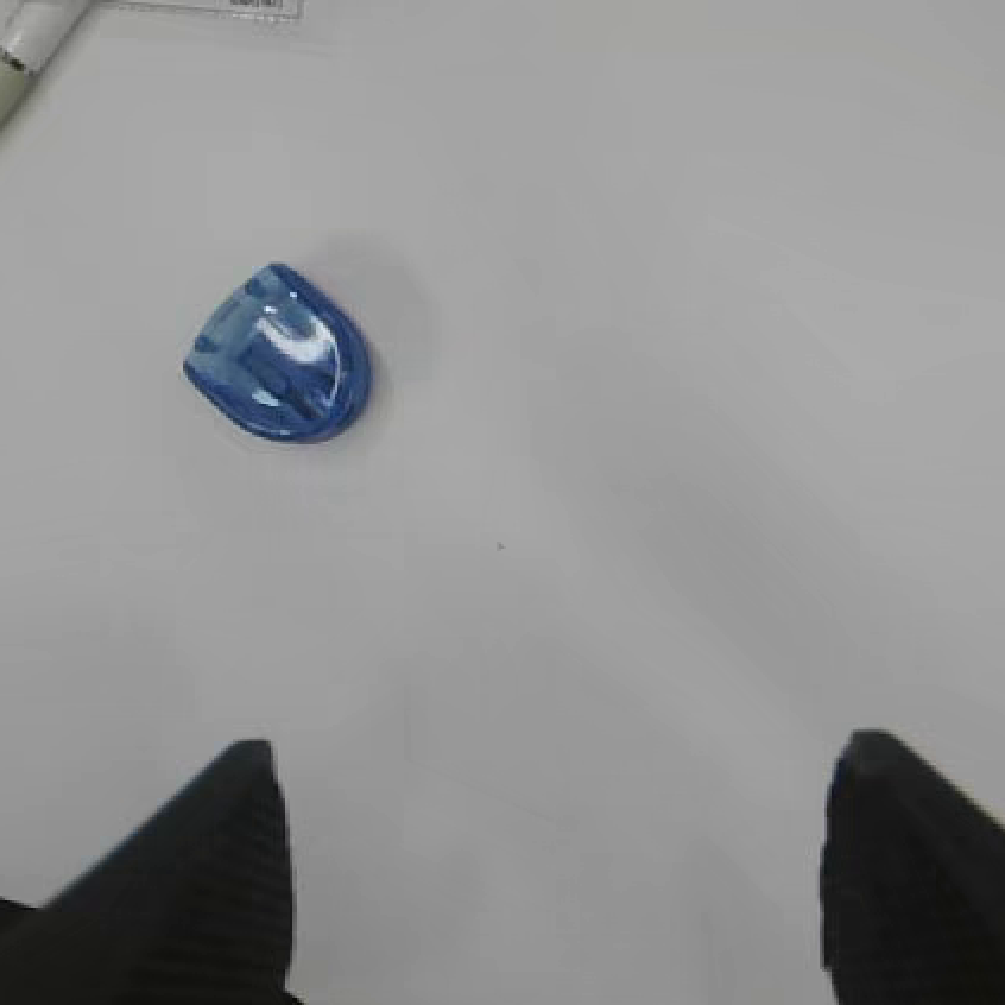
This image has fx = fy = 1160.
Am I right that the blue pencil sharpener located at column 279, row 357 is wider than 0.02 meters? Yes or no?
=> yes
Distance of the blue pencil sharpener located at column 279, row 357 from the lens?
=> 27.7 centimeters
